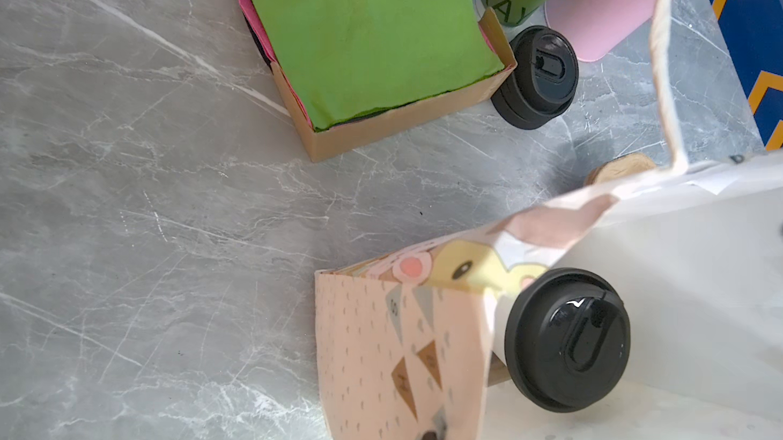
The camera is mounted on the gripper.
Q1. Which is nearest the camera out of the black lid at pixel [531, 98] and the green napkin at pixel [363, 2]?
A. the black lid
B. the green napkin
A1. B

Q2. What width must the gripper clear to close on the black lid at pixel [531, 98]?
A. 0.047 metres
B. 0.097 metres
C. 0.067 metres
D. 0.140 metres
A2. C

